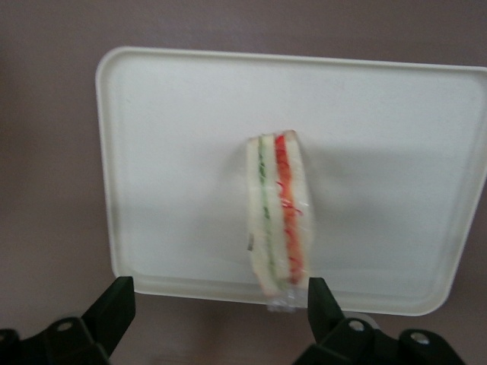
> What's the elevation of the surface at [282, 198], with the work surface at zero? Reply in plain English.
It's 67 millimetres up.
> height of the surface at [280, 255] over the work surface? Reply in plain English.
Its height is 79 millimetres.
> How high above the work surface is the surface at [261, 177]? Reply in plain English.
It's 55 millimetres up.
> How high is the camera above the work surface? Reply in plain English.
The camera is at 295 millimetres.
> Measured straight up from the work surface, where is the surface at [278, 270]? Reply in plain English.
Its height is 82 millimetres.
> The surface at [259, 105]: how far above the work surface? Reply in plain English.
It's 0 millimetres up.
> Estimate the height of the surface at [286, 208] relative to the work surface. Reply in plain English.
Its height is 70 millimetres.
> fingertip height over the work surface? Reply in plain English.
The tips are 157 millimetres up.
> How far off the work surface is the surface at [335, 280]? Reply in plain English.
Its height is 0 millimetres.
